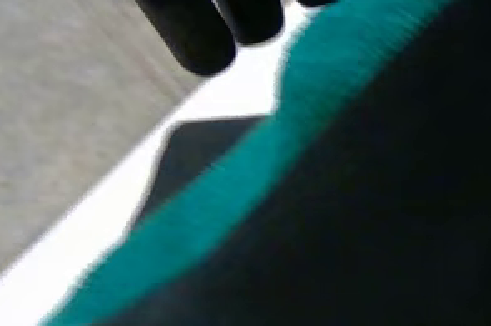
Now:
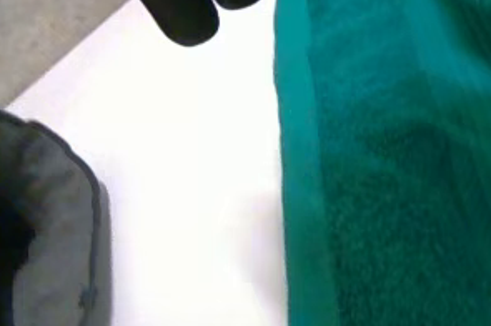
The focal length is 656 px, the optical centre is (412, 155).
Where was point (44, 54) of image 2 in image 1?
[64, 194]
